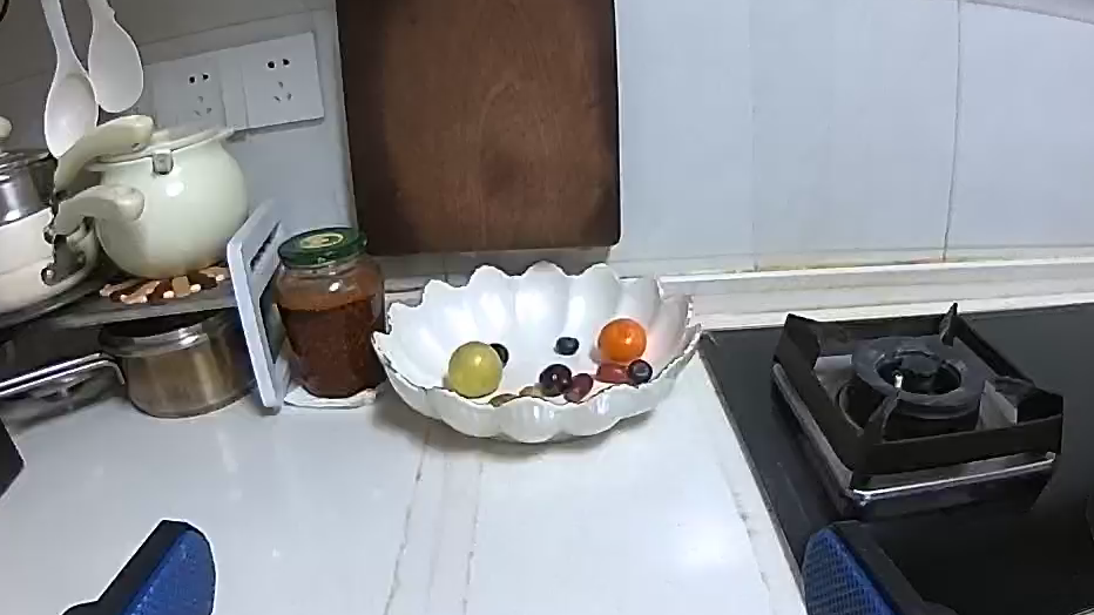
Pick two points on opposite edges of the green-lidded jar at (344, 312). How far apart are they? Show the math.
Real size ≈ 9.3 cm
Edge pixels: (279, 312), (383, 312)
Apparent size = 383 - 279 = 104 px
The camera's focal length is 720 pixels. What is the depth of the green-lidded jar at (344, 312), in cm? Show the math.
Distance from the camera = focal length × real size / apparent size = 720 × 9.3 / 104 = 64.4 cm
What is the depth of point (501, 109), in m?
0.671
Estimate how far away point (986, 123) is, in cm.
67.6
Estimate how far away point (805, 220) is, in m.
0.736
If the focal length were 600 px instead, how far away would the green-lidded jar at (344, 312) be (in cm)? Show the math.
Distance from the camera = focal length × real size / apparent size = 600 × 9.3 / 104 = 53.7 cm
